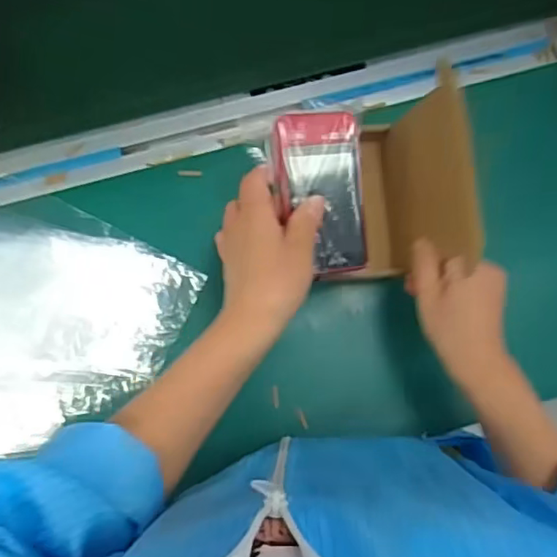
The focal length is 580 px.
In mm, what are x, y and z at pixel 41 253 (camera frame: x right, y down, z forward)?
(-205, -22, 506)

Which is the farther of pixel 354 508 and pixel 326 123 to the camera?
pixel 326 123

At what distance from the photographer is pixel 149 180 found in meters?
0.53

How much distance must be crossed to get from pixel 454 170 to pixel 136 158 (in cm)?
27.8

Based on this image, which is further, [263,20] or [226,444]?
[263,20]

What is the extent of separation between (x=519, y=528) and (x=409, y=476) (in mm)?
74

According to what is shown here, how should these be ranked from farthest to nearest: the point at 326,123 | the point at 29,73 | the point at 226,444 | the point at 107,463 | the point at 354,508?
1. the point at 29,73
2. the point at 226,444
3. the point at 326,123
4. the point at 107,463
5. the point at 354,508

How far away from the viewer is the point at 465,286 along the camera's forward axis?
0.43 m

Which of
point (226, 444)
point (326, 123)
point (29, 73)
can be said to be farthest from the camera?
point (29, 73)

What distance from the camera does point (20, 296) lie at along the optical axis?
501 millimetres

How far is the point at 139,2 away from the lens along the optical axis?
0.86m

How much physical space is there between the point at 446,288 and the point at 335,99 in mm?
226

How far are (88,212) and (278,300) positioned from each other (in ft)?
0.73

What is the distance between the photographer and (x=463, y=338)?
420mm

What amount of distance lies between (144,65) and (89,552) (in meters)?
0.77

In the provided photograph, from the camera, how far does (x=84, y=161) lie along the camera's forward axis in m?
0.52

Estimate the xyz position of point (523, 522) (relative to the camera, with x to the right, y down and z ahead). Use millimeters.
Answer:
(105, 104, 250)

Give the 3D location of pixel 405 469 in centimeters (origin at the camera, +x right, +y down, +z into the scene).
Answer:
(7.1, 10.8, 32.9)

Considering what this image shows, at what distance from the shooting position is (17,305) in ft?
1.64

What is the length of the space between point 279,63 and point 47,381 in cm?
62.2

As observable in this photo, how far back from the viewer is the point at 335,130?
17.09 inches

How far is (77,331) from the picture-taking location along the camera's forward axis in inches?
19.92

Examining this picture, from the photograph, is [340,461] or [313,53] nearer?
[340,461]
